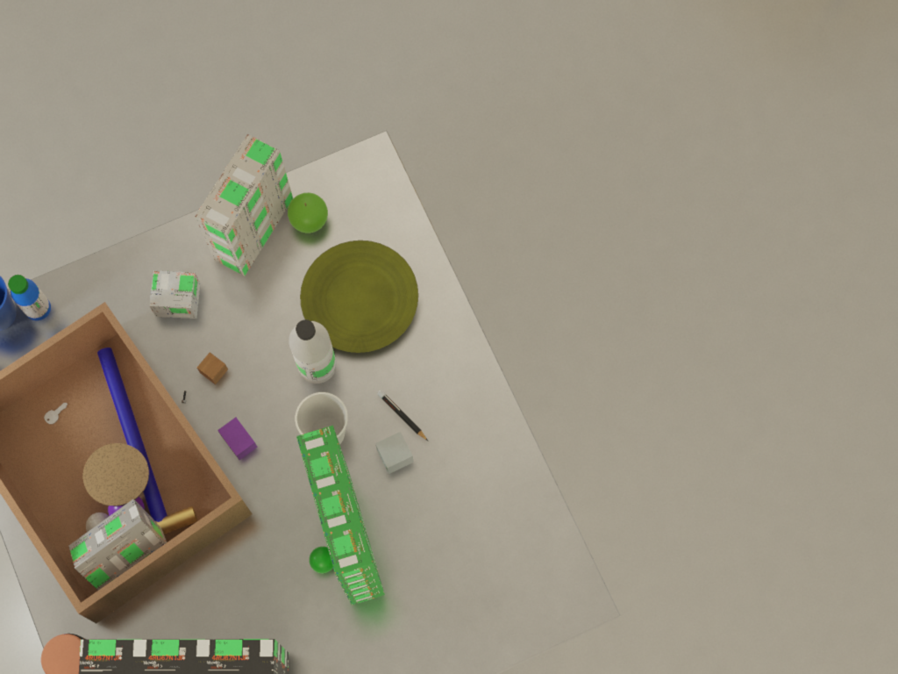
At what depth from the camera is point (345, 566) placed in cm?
225.1

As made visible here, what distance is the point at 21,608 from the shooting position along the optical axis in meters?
3.299

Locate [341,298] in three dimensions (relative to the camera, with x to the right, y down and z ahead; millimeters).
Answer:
(-181, -64, 2693)

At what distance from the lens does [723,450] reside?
3.376 metres

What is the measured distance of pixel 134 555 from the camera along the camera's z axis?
2.489 metres

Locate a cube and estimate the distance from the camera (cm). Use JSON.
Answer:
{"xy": [212, 368], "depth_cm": 262.9}

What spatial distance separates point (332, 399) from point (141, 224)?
1.163 m

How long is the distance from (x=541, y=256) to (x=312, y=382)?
0.996 meters

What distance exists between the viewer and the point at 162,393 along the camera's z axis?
2528 millimetres

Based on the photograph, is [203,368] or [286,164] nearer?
[203,368]

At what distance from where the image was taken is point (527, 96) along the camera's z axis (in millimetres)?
3626

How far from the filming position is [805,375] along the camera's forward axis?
3.422 metres

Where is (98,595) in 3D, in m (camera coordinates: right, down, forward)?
(-0.534, 0.394, 2.435)

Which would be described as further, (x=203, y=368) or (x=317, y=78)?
(x=317, y=78)

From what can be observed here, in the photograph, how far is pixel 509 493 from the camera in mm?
2594

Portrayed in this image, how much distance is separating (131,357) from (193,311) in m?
0.131

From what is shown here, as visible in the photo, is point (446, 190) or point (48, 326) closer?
point (48, 326)

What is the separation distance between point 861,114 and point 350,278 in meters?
1.474
